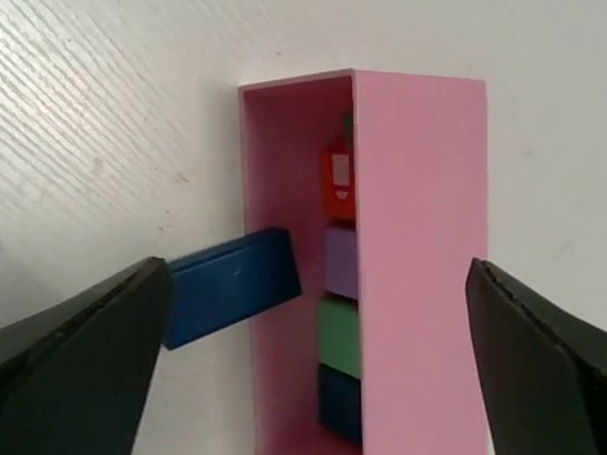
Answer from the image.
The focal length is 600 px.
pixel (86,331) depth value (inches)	4.2
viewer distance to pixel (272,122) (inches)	10.0
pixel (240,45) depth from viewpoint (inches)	9.6
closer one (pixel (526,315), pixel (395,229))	pixel (526,315)
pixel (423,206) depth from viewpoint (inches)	8.3
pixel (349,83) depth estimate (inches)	8.0
